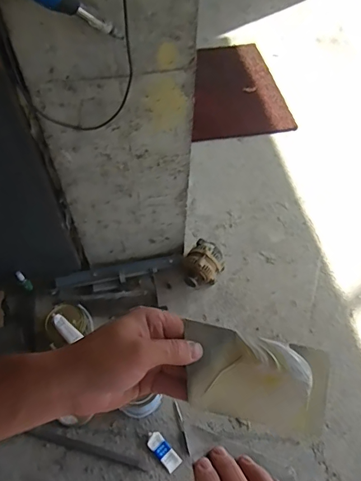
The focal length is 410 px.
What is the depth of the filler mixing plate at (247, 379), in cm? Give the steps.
Opposite edges: (186, 367), (326, 400)
Real size ≈ 13.0 cm
Size in the image = sqrt((326 - 186)^2 + (400 - 367)^2) = 144 px
Distance from the camera = focal length * real size / size in the image = 410 * 13.0 / 144 = 37.0 cm
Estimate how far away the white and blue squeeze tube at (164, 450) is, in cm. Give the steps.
Opposite edges: (150, 434), (177, 468)
Real size ≈ 14.6 cm
Size in the image = sqrt((177 - 150)^2 + (468 - 434)^2) = 43 px
Distance from the camera = focal length * real size / size in the image = 410 * 14.6 / 43 = 139.2 cm
